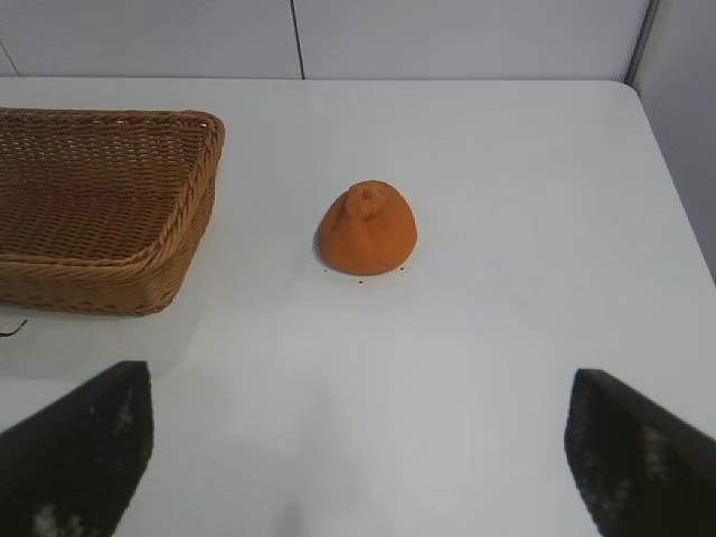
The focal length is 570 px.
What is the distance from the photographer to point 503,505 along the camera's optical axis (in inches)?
14.29

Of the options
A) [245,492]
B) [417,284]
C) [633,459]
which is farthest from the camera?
[417,284]

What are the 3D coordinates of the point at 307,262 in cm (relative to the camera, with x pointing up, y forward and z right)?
(-0.6, 53.2, -5.1)

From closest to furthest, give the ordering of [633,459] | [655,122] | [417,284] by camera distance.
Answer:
[633,459], [417,284], [655,122]

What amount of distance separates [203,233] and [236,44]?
30.6 cm

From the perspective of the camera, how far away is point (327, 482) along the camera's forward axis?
37.5 cm

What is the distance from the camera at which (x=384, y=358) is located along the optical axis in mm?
448

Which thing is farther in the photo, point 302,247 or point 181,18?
point 181,18

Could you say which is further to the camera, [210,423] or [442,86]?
[442,86]

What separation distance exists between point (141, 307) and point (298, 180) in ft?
0.768

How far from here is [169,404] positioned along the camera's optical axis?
0.421 meters

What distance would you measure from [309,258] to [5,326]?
0.257 m

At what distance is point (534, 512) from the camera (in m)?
0.359

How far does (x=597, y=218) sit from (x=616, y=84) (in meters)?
0.293

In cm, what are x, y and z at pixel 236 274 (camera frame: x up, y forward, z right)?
(-1.7, 52.1, -11.4)

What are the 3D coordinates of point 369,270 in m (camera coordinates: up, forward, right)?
(-0.012, 0.497, 0.007)

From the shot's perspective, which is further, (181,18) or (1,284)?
(181,18)

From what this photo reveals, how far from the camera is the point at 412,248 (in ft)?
1.668

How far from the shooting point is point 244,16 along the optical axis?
695 mm

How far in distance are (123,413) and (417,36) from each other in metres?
0.665

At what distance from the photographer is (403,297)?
497 millimetres

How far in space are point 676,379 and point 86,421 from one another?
17.31 inches

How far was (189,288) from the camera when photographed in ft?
1.667
